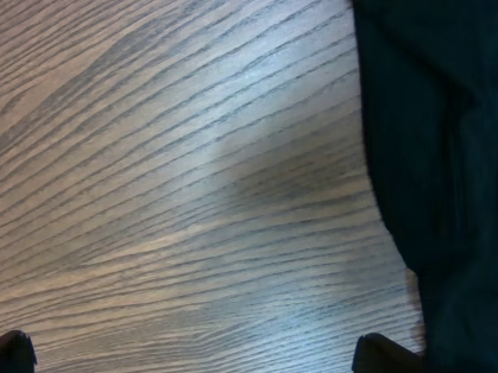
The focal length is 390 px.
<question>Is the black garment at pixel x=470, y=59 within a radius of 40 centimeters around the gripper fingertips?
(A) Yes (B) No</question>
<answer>A</answer>
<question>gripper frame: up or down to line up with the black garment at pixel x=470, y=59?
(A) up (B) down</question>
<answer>A</answer>
